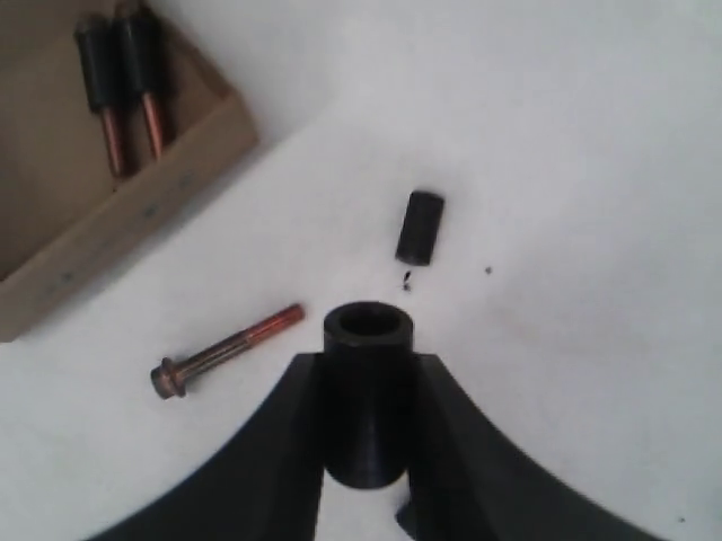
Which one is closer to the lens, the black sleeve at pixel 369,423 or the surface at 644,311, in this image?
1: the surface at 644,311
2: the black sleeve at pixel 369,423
2
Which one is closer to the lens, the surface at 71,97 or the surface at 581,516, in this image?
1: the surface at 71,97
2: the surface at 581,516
2
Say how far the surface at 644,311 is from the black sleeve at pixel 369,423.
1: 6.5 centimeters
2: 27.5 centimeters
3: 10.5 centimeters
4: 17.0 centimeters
2
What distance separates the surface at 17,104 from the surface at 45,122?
1.8 centimeters
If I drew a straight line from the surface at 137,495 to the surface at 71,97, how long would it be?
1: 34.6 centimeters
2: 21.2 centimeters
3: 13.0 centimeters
2
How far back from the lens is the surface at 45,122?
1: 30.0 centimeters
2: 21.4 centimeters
1
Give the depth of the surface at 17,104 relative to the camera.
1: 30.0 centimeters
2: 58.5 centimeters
1
